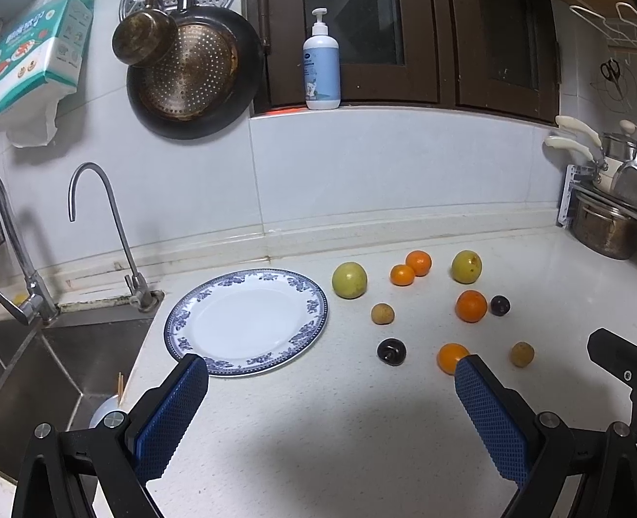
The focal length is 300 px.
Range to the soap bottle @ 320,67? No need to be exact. 0.41 m
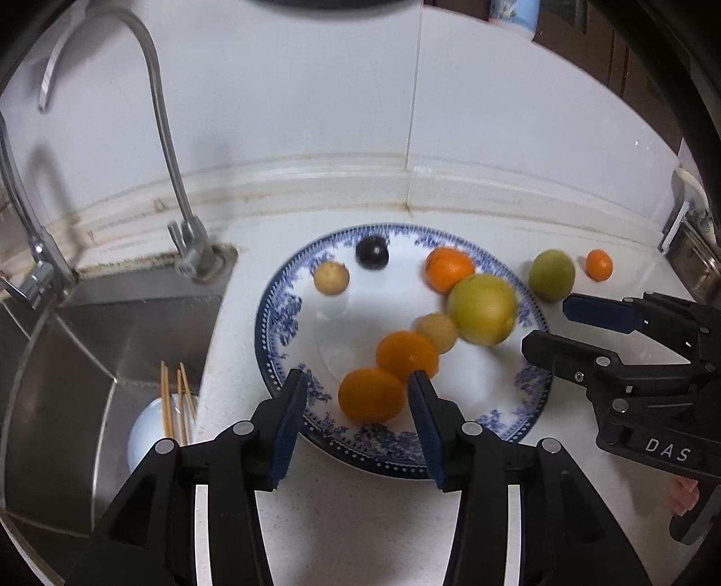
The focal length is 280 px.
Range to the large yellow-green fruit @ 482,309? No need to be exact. 0.16 m
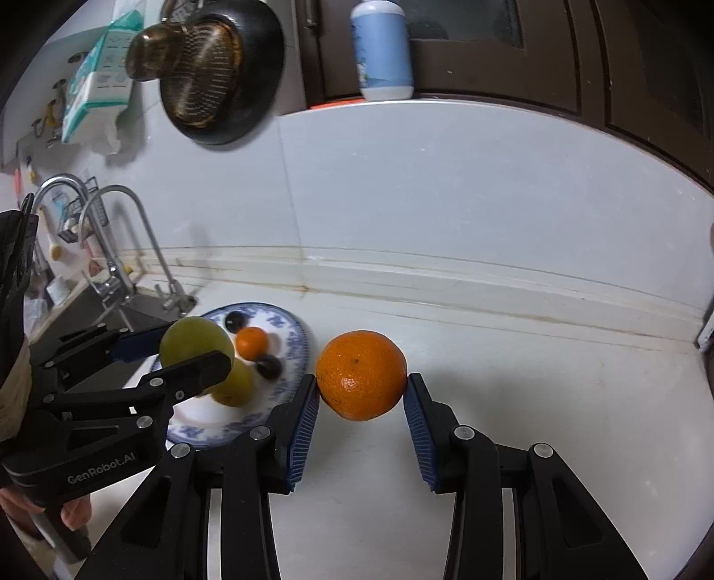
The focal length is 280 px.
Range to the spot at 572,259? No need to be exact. 0.26 m
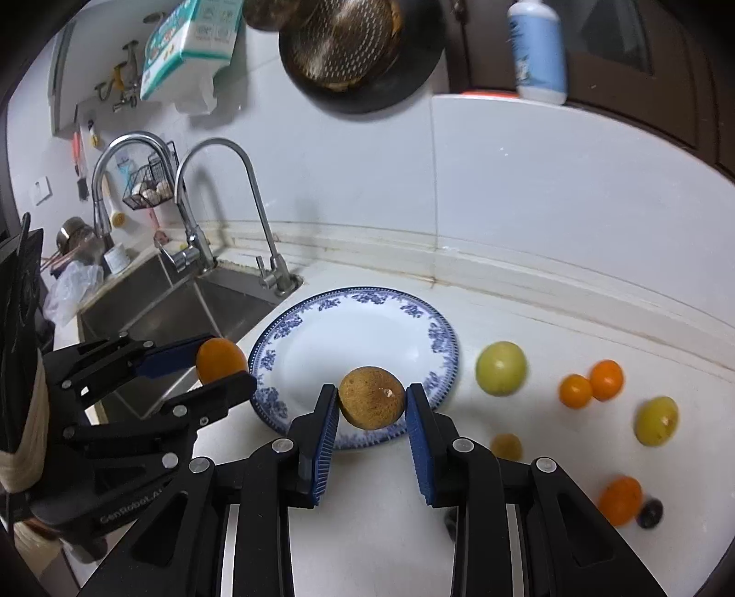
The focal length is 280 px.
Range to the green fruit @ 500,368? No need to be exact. 0.22 m
